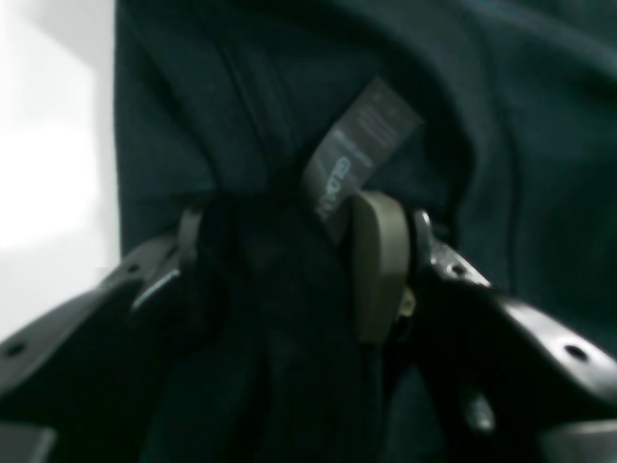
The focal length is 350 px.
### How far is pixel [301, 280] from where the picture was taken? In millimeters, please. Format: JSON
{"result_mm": 107}

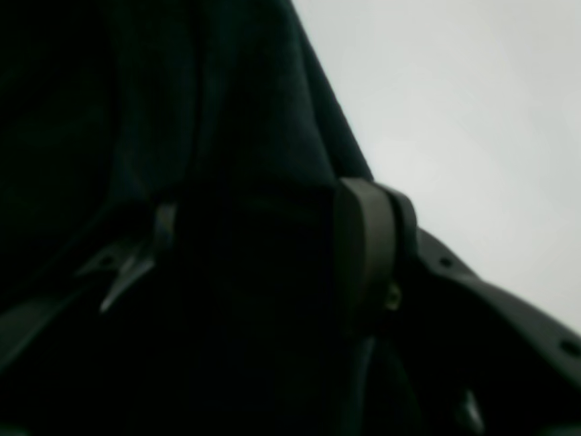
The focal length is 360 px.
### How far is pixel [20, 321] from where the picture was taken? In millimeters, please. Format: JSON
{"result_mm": 60}

